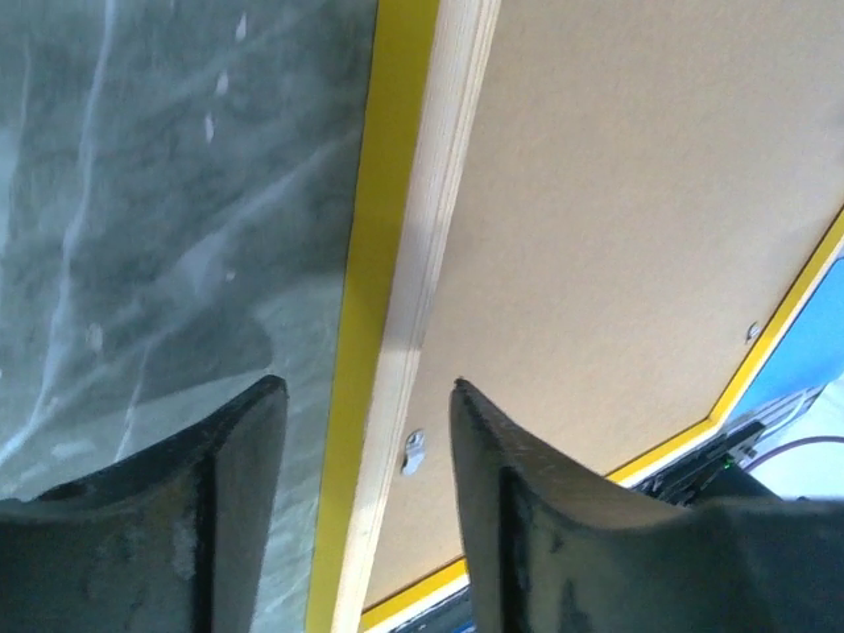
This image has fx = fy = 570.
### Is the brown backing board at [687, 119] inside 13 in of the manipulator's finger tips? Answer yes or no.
yes

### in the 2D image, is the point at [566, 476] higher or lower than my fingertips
lower

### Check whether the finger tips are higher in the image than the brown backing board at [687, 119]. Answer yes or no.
no

